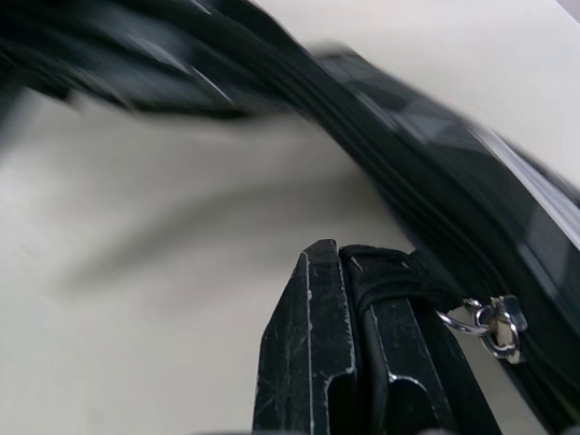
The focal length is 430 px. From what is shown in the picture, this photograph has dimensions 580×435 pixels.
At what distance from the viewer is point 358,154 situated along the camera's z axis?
0.343 ft

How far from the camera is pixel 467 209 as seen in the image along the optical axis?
91mm

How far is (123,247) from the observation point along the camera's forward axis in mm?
162

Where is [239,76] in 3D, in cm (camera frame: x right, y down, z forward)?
(-1.2, -3.3, 10.1)

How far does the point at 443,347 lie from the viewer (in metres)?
0.065

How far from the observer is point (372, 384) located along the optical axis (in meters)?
0.061

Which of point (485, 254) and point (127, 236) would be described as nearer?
point (485, 254)

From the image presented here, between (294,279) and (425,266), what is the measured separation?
0.027m

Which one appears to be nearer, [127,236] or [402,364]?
[402,364]

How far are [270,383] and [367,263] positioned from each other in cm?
2.8

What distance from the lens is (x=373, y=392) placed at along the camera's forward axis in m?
0.060

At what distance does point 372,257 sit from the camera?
84 mm

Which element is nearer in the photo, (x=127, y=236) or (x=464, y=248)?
(x=464, y=248)

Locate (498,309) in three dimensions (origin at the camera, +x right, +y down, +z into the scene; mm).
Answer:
(40, 18, 80)

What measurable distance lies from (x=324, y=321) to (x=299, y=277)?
0.045 feet

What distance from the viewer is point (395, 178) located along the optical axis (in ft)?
0.331

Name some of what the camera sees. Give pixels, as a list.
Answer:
- small metal ring (495, 323)
- zipper cord (397, 285)

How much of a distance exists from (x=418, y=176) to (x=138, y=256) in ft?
0.356
